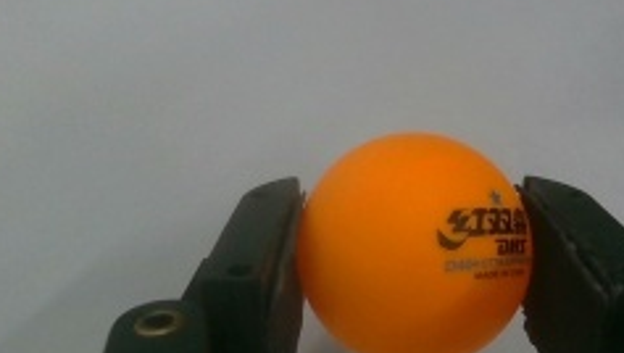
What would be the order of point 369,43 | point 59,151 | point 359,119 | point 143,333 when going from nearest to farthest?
point 143,333 < point 59,151 < point 359,119 < point 369,43

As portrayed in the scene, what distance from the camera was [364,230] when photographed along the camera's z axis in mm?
73

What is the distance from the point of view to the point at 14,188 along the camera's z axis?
5.96 inches

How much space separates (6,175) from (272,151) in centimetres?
7.0

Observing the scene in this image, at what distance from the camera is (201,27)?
0.198 meters

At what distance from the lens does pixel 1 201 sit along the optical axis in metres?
0.149

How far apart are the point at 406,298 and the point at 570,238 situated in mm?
24

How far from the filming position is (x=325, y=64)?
195mm

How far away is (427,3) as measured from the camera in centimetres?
22.5

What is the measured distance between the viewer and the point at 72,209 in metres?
0.150

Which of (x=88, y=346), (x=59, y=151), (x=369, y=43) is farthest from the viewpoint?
(x=369, y=43)

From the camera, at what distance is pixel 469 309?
0.071m

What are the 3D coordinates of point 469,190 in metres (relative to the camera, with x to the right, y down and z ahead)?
(0.020, 0.002, 0.072)

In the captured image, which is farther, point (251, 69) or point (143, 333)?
point (251, 69)

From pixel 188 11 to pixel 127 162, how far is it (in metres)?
0.067

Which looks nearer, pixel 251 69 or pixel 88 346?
pixel 88 346

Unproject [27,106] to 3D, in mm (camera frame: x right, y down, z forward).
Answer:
(-80, -20, 168)

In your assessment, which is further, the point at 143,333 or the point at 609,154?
the point at 609,154

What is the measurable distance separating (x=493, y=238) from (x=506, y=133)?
0.126 m

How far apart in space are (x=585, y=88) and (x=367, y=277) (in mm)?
171

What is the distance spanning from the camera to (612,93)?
207 millimetres

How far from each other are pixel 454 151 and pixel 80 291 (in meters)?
0.099

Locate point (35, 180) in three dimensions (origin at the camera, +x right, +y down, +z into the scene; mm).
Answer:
(-71, 1, 154)
